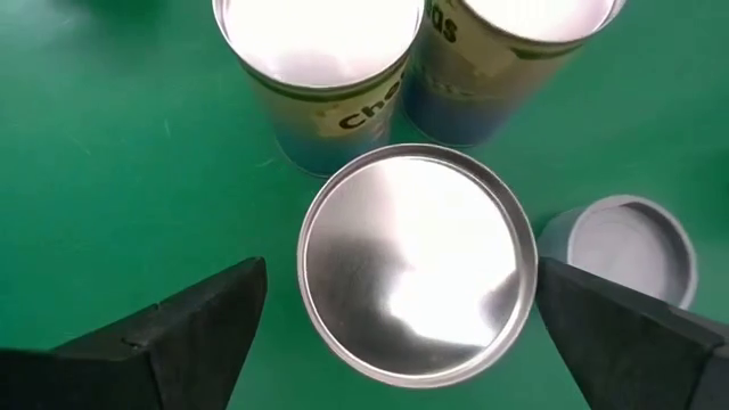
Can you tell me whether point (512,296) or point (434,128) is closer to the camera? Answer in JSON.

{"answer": "point (512,296)"}

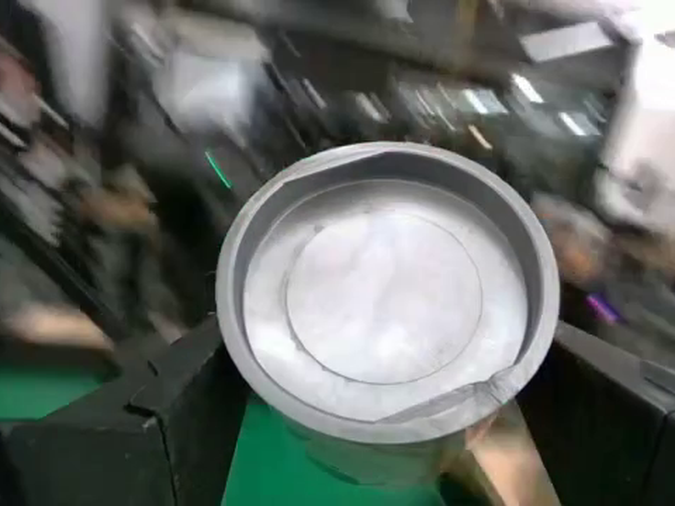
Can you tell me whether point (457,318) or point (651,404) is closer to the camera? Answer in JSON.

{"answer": "point (651,404)"}

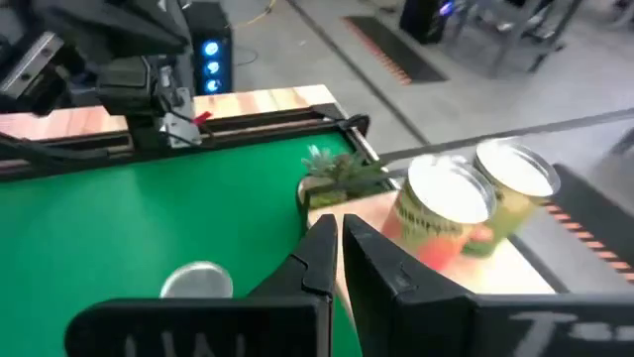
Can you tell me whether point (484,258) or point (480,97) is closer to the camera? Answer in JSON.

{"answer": "point (484,258)"}

